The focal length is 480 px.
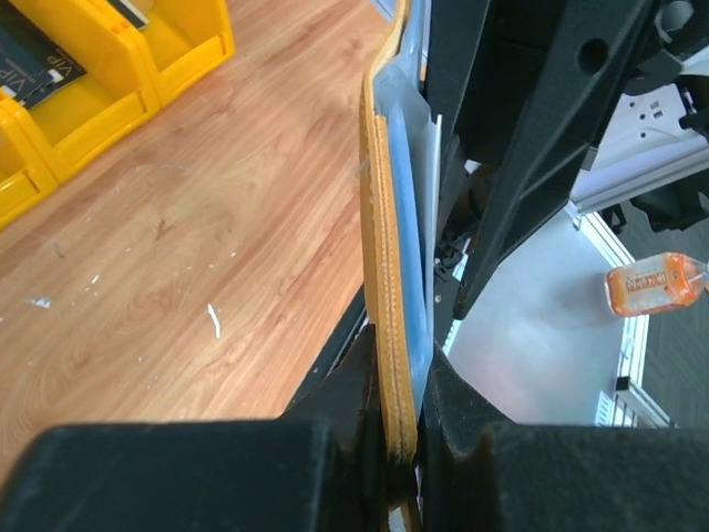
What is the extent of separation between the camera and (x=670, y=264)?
79.8cm

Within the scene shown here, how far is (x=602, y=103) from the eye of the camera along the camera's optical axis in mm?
148

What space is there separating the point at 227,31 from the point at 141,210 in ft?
0.70

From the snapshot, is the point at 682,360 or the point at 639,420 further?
the point at 682,360

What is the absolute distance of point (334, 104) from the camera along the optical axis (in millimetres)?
643

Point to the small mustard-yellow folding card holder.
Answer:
(387,277)

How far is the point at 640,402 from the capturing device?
2.700 ft

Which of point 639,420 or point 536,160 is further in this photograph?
point 639,420

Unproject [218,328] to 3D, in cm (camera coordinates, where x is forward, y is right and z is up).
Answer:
(48.0, -13.0, -6.1)

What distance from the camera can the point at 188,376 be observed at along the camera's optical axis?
17.85 inches

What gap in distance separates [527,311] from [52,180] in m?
0.64

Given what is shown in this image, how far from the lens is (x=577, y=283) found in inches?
33.77

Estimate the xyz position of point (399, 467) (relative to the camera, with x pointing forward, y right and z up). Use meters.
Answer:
(0.078, 0.007, -0.033)

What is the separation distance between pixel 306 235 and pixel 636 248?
109.35 inches

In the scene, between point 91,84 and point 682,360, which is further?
point 682,360

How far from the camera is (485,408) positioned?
82 millimetres

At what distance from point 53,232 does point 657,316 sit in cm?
313.1

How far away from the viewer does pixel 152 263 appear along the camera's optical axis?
0.46 m
